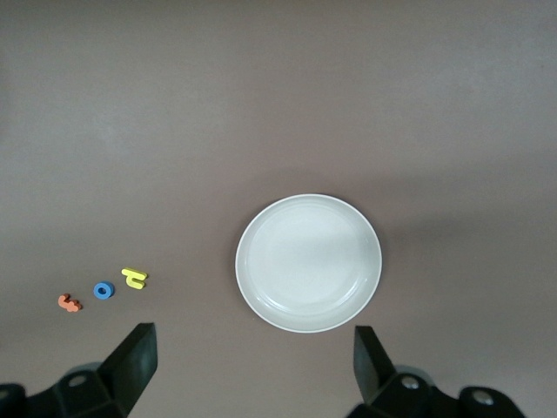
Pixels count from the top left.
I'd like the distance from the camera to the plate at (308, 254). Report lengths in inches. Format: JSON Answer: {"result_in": 18.6}
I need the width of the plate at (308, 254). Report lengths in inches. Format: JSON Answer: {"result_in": 7.8}
